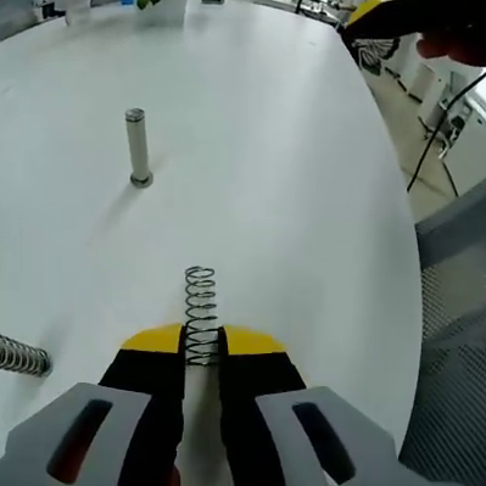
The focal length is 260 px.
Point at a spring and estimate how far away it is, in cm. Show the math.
Pixel: (200, 307)
Endpoints: (185, 316), (217, 316)
Apparent size = 217 - 185 = 32 px
Physical size: about 1.7 cm
Distance from the camera = focal length * physical size / apparent size = 260 * 1.7 / 32 = 13.8 cm
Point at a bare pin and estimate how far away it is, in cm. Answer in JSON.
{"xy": [137, 147], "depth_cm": 15.8}
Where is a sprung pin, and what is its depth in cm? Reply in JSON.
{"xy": [7, 353], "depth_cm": 6.7}
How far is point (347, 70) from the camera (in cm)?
46.9
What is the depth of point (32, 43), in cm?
48.0
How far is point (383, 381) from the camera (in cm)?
10.4
